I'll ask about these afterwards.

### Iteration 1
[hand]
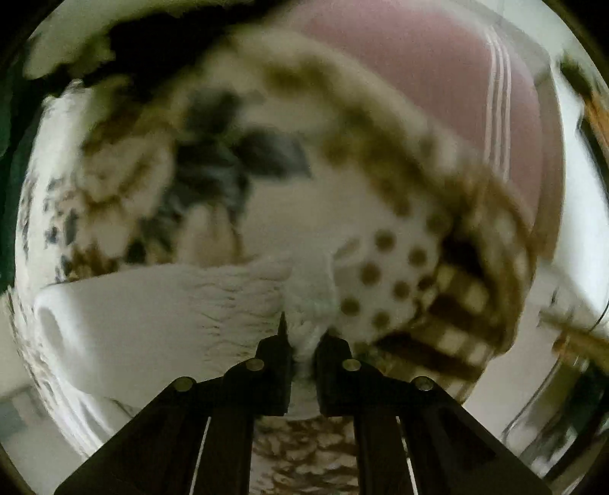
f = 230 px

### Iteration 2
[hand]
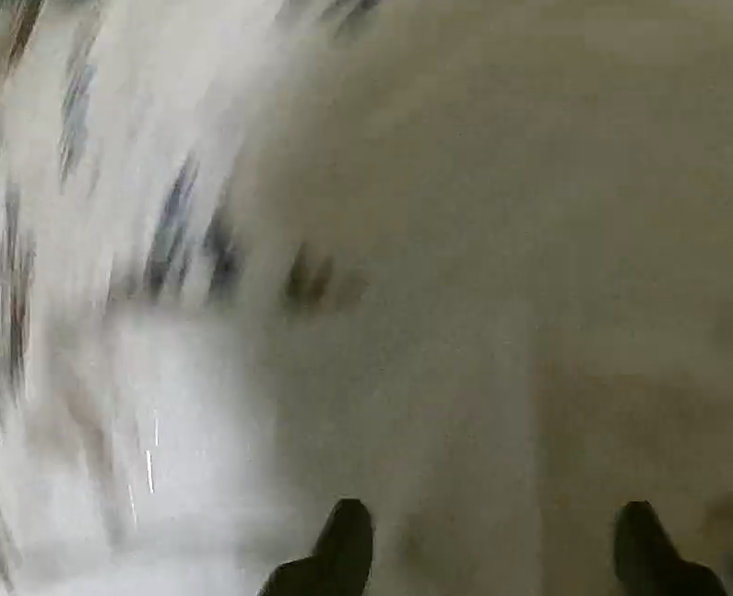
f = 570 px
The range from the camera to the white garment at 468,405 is 0.200 m.
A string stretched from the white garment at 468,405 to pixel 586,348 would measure 0.050 m.
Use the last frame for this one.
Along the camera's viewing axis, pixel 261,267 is 0.269 m out.
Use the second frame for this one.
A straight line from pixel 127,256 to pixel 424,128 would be 0.245 m long.
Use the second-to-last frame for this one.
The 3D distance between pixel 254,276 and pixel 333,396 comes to 0.068 m.
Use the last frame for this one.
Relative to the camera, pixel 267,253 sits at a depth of 0.266 m.
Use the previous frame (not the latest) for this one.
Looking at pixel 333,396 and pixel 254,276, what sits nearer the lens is pixel 333,396.
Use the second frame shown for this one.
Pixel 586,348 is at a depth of 0.171 m.
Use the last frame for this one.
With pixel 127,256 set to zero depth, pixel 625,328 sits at -0.205 m.
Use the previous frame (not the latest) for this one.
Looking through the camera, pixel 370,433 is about 0.047 m away.
